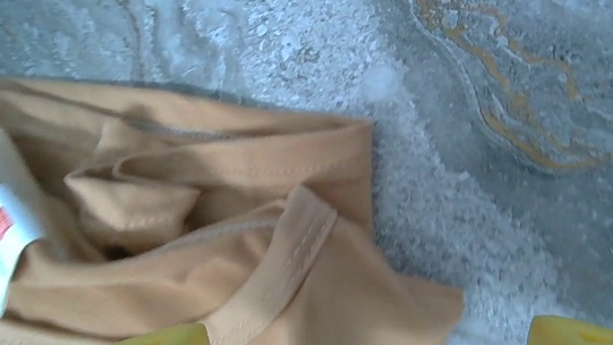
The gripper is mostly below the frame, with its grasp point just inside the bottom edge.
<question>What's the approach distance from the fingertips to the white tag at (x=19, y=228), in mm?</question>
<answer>39 mm</answer>
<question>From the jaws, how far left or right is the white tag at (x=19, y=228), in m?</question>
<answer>left by 0.100 m</answer>
